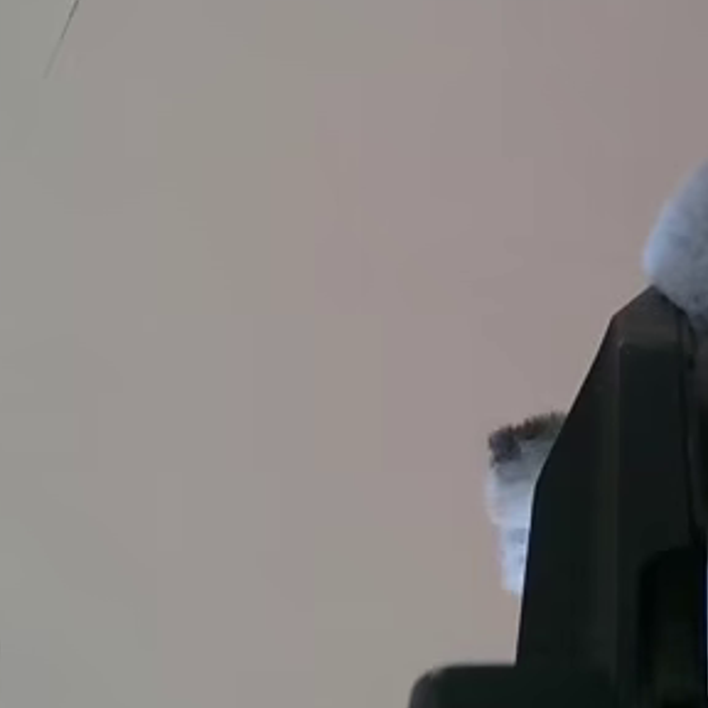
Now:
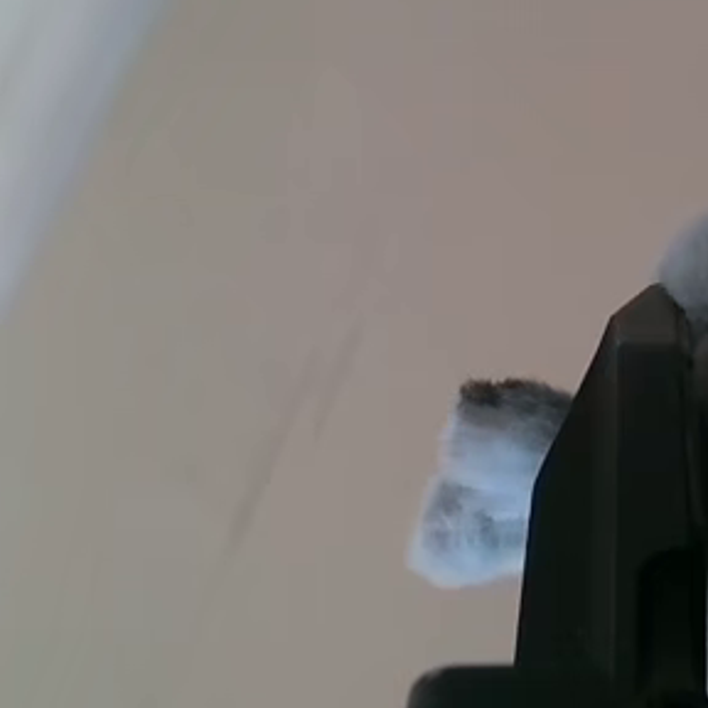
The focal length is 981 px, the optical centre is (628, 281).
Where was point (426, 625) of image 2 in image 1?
out of view
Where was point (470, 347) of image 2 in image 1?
out of view
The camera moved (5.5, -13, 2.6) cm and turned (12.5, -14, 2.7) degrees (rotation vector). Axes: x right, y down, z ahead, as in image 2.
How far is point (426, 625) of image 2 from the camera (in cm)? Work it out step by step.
Same point in image 1: out of view, so can't triangulate
Depth: about 30.5 cm
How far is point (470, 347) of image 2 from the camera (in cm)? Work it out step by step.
Same point in image 1: out of view, so can't triangulate
Depth: about 35.5 cm
